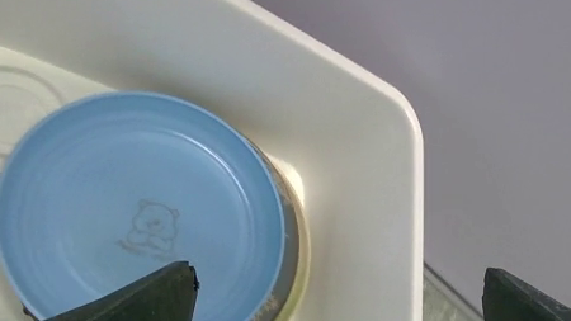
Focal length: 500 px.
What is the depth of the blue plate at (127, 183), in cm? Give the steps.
Real size: about 19.8 cm
Edges: (0, 180), (283, 254)
Size in the image = sqrt((283 - 0)^2 + (254 - 180)^2) = 293 px
Distance = focal length * real size / size in the image = 500 * 19.8 / 293 = 33.8 cm
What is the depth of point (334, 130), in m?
0.471
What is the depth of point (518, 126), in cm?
43.5
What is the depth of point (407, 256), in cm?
39.9
